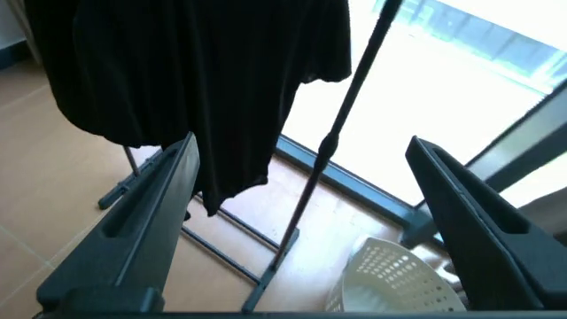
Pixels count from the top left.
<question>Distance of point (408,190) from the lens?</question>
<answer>141.9 cm.</answer>
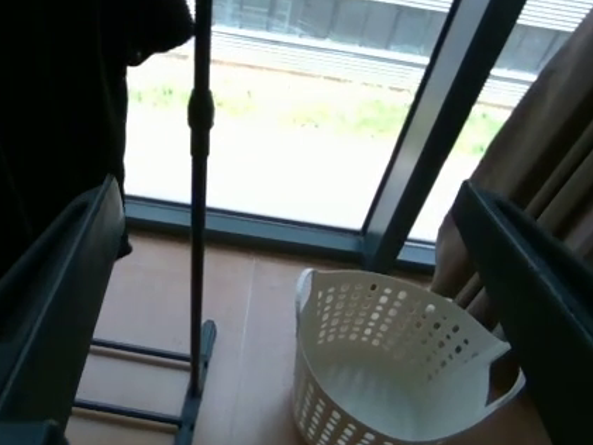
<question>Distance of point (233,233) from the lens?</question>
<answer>145.7 cm.</answer>
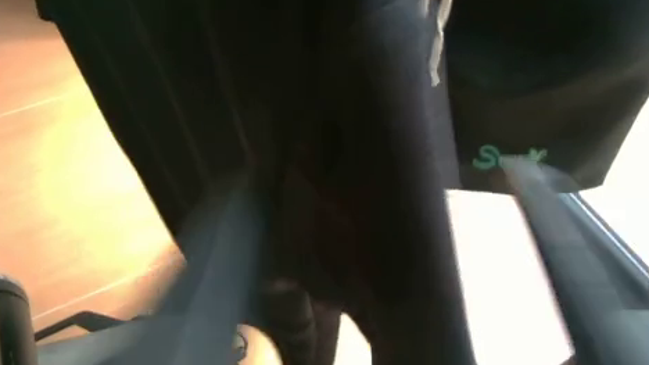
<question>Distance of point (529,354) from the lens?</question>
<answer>101.1 cm.</answer>
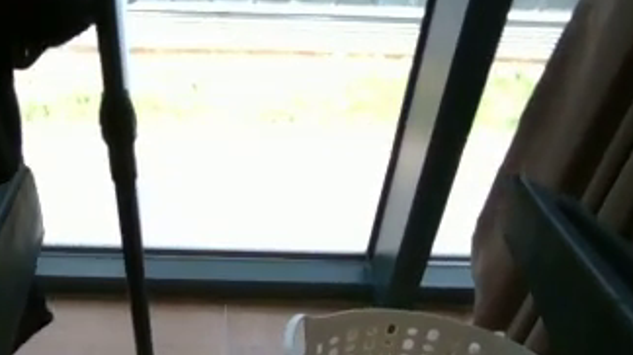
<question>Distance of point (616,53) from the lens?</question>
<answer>98.5 cm.</answer>
